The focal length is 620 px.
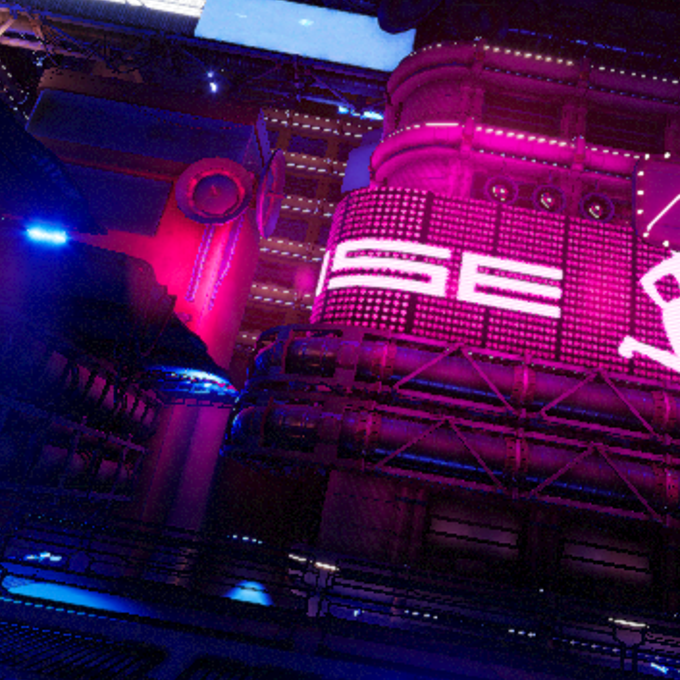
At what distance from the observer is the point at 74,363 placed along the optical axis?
22.1 meters

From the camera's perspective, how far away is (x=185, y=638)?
10384 mm

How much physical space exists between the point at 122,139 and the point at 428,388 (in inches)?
1010

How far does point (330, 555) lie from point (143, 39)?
30.9 meters

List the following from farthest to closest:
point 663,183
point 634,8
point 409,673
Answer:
point 634,8
point 663,183
point 409,673

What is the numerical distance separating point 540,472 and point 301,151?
47.7 metres

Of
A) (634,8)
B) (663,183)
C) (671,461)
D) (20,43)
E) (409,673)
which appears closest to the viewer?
(409,673)

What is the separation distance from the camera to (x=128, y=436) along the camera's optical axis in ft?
91.0

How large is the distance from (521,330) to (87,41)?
32914 mm

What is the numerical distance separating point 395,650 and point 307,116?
55572mm

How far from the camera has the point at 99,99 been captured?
1474 inches

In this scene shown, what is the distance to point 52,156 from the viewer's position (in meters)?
9.30

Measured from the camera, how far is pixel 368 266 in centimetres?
2436

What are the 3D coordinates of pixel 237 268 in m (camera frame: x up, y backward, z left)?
(4.60, -38.69, 6.21)

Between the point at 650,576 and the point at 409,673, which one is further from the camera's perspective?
the point at 650,576

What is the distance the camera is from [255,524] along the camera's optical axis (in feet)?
118

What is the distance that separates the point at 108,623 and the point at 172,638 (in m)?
1.03

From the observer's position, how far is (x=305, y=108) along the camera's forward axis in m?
73.1

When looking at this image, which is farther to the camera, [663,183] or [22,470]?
[663,183]

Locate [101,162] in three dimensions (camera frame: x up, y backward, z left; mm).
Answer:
(10303, -35735, 13536)

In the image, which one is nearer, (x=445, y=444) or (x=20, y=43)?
(x=445, y=444)

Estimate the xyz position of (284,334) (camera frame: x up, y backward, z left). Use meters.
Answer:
(0.33, -23.45, 2.01)

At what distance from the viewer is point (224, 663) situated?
401 inches
